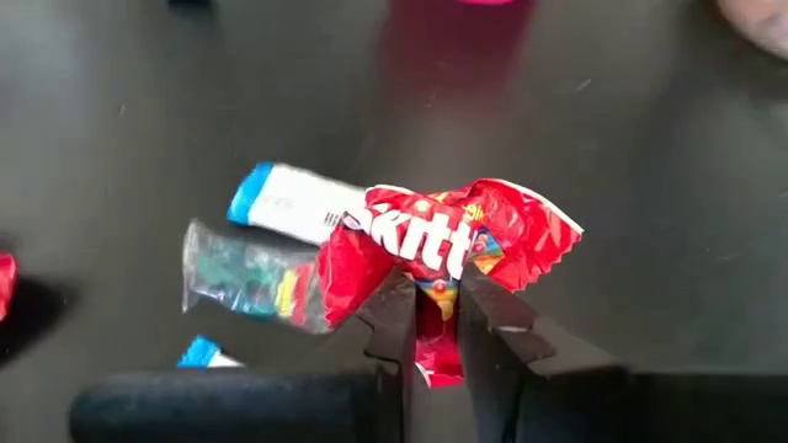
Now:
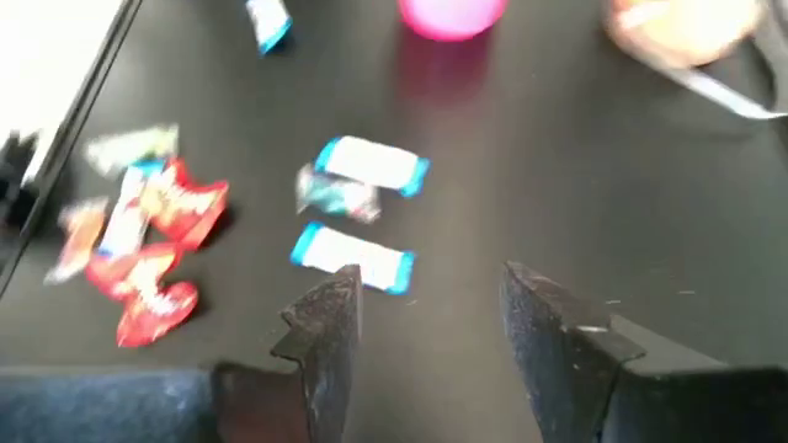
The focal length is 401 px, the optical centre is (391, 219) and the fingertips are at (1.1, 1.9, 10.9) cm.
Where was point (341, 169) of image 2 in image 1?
[275, 220]
